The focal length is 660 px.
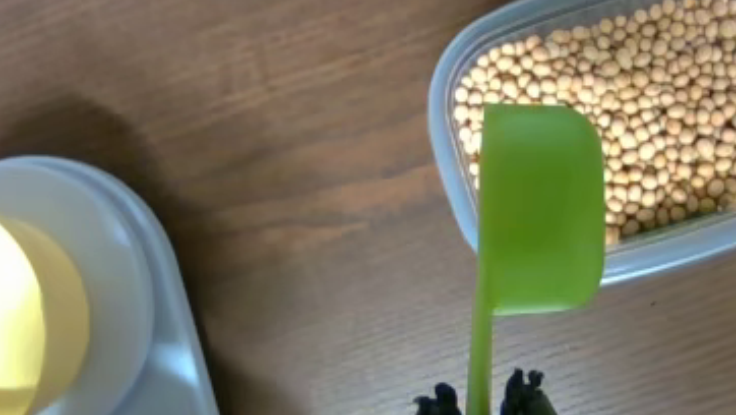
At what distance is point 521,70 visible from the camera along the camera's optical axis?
0.28 meters

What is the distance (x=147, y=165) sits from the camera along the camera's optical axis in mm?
376

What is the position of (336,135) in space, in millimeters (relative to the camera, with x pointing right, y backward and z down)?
(-15, -352, -38)

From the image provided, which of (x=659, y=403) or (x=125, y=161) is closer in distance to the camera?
(x=659, y=403)

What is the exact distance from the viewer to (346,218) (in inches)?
13.76

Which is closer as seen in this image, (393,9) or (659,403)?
(659,403)

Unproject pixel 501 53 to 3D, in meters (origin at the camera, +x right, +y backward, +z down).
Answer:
(0.057, -0.275, -0.065)

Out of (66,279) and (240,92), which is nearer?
(66,279)

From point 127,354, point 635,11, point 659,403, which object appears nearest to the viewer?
point 635,11

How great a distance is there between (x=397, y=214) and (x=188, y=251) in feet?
0.38

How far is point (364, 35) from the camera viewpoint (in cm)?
35.1

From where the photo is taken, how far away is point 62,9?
0.39m

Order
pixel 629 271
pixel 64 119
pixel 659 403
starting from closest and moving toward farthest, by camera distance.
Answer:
pixel 629 271 < pixel 659 403 < pixel 64 119

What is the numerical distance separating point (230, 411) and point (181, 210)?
4.33 inches

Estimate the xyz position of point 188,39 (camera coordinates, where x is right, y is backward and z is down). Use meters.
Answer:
(-0.095, -0.374, -0.090)

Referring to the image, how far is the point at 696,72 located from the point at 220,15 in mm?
246

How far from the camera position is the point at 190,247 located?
36.9 cm

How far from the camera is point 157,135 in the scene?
376mm

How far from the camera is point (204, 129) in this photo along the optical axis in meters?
0.37

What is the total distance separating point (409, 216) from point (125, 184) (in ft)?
0.51

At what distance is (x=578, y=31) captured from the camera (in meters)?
0.27

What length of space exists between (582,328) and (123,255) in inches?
8.94

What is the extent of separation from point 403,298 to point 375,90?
10.9 cm
